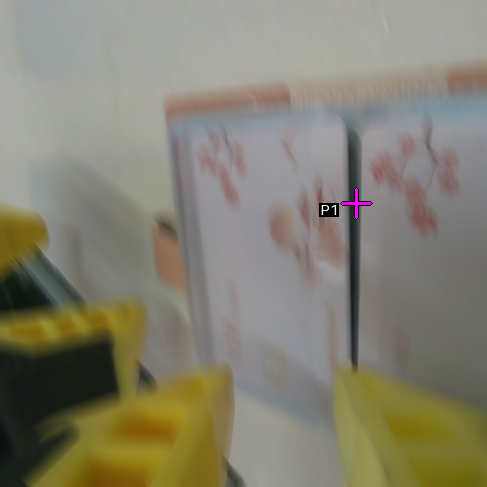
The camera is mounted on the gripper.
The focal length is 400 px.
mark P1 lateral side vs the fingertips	right
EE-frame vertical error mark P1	3.6 centimeters up
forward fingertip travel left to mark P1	2.6 centimeters
